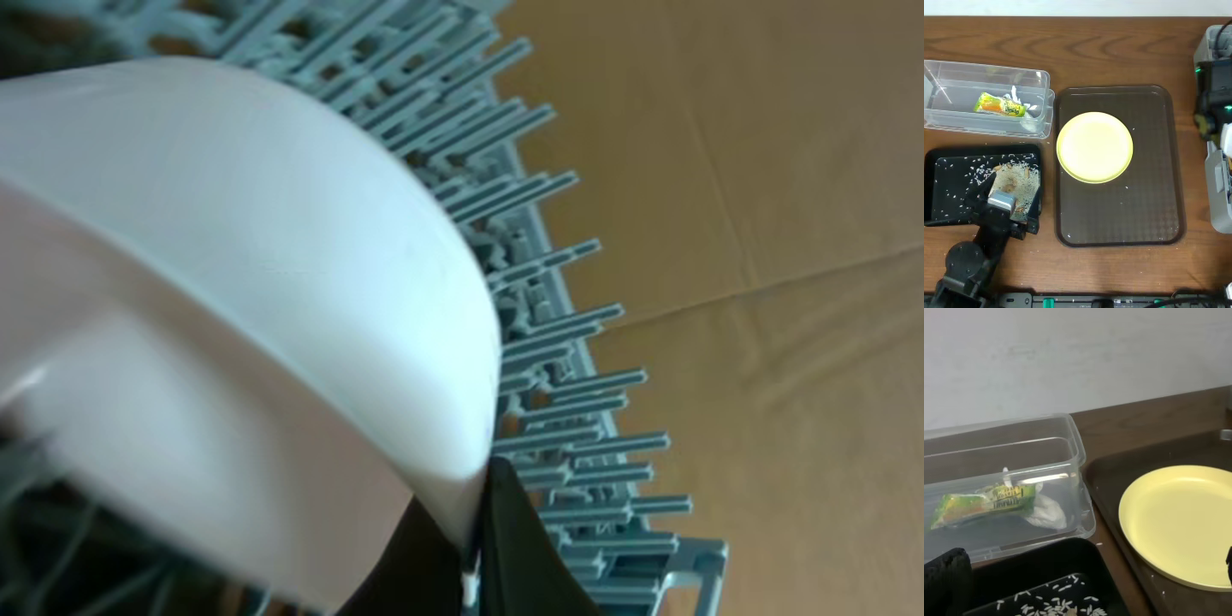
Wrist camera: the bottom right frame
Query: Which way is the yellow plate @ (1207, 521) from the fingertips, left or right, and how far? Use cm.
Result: About 12.8 cm right.
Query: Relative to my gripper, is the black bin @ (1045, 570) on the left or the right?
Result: Left!
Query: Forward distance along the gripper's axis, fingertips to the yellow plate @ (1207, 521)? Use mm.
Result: Looks like 188 mm.
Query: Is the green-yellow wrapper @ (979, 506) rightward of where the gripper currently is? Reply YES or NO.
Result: NO
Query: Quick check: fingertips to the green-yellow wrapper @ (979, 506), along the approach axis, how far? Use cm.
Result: 20.1 cm more.
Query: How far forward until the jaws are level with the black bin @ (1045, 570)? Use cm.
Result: 11.9 cm more.
